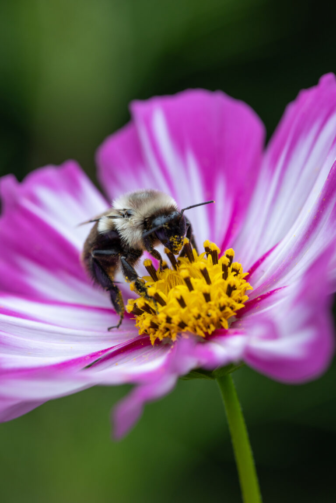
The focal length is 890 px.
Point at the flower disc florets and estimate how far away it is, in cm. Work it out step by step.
Location: (190, 293)
Edges: (136, 319), (242, 269)
Apparent size = √((242 − 136)² + (319 − 269)²) = 117 px
Actual size ≈ 1.4 cm
Depth = focal length × actual size ÷ apparent size = 890 × 1.4 ÷ 117 = 10.6 cm
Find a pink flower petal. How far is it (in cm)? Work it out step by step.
Location: (189, 156)
Edges: (107, 138), (257, 176)
Apparent size = √((257 − 107)² + (176 − 138)²) = 155 px
Actual size ≈ 2.2 cm
Depth = focal length × actual size ÷ apparent size = 890 × 2.2 ÷ 155 = 12.6 cm
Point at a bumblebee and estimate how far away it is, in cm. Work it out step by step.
Location: (133, 240)
Edges: (93, 281), (172, 198)
Apparent size = √((172 − 93)² + (281 − 198)²) = 115 px
Actual size ≈ 1.3 cm
Depth = focal length × actual size ÷ apparent size = 890 × 1.3 ÷ 115 = 10.1 cm
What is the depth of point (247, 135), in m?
0.125
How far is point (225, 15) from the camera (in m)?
0.156
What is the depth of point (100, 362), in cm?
10.4
